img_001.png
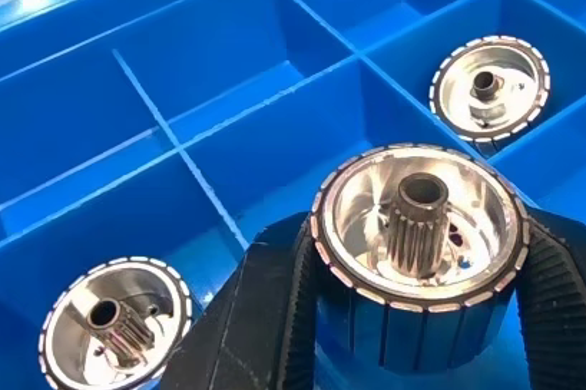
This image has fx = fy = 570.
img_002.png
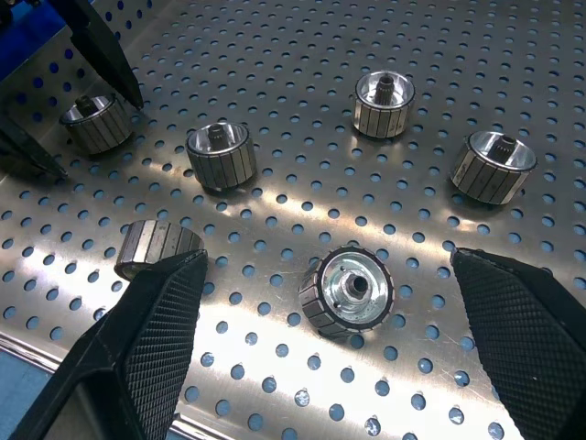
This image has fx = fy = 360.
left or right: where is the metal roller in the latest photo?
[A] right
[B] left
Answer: [A] right
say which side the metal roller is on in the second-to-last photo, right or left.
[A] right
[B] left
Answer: [A] right
